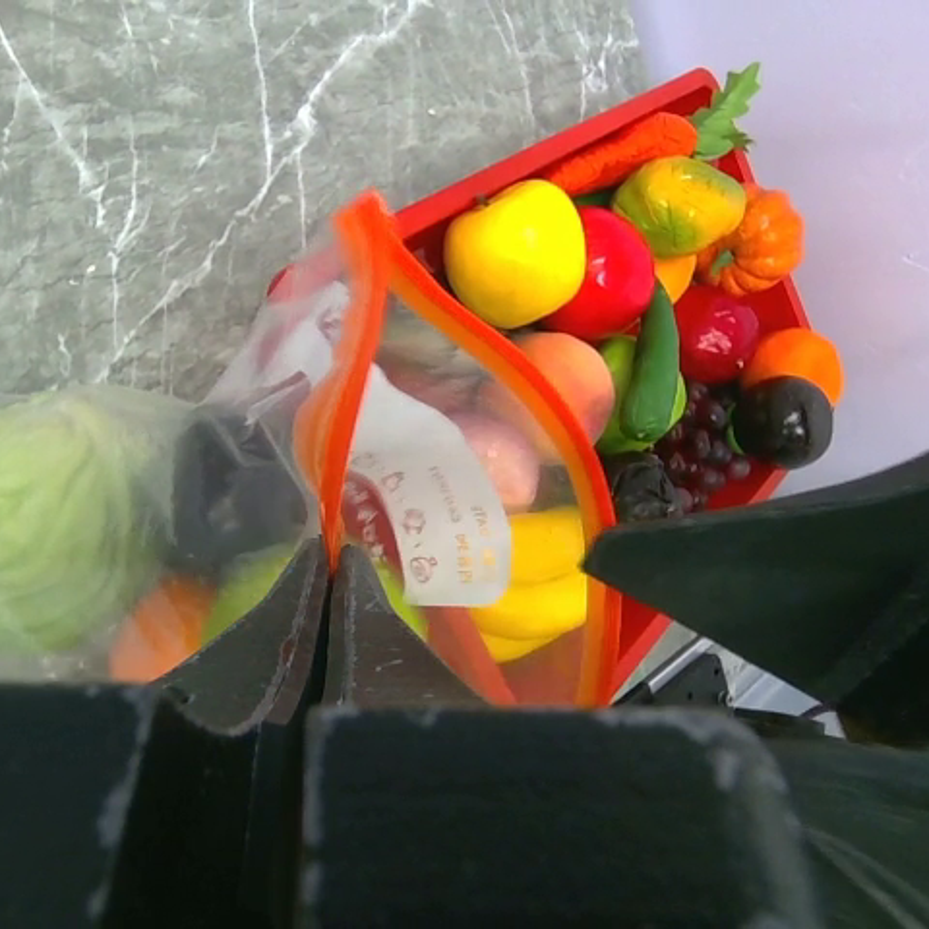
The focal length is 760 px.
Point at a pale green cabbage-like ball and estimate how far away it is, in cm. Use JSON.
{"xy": [29, 542], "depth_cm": 25.5}
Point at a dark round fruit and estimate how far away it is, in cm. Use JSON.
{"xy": [782, 417], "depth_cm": 51.8}
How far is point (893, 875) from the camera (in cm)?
10.5
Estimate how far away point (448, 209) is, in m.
0.394
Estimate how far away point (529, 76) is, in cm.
56.1
